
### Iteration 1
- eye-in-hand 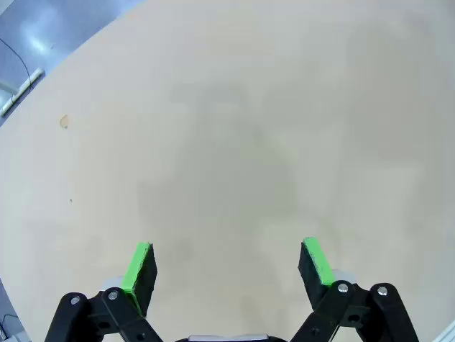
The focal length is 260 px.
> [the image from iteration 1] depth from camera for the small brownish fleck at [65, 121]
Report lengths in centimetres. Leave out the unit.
29.3
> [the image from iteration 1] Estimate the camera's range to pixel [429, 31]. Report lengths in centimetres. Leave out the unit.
25.2

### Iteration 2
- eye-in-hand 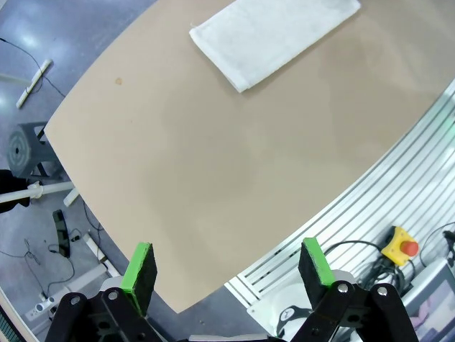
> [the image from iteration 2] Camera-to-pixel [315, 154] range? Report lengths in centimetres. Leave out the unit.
48.5
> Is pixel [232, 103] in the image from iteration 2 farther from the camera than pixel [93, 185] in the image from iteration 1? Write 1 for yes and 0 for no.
1

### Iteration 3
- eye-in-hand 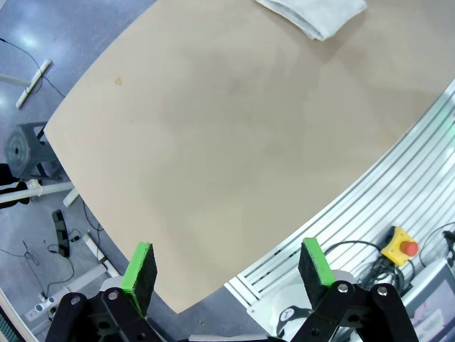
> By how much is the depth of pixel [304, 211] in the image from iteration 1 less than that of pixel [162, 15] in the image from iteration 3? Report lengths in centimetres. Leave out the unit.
27.3
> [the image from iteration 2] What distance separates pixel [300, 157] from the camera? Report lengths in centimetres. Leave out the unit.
48.9

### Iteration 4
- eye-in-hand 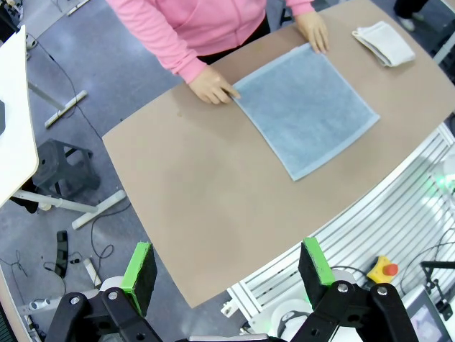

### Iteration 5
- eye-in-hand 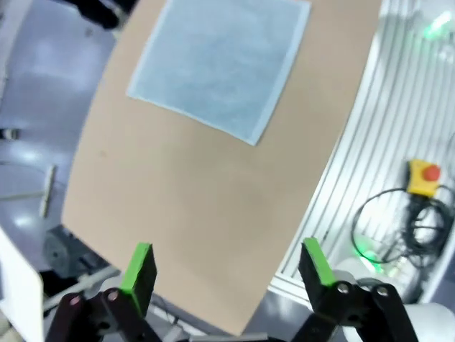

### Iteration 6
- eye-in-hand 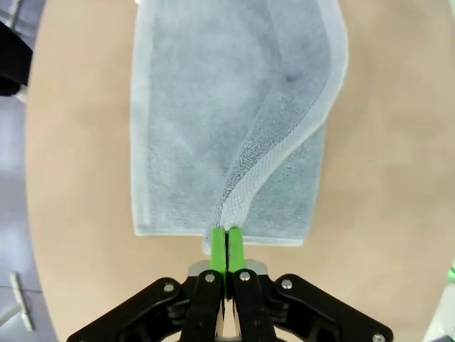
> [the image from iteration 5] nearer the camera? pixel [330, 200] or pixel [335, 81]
pixel [335, 81]
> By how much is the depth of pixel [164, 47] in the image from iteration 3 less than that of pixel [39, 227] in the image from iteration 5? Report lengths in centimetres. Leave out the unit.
142.0
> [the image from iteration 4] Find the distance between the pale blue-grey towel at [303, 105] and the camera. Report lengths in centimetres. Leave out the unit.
73.2
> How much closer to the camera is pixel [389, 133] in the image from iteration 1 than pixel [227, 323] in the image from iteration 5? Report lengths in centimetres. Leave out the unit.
29.5
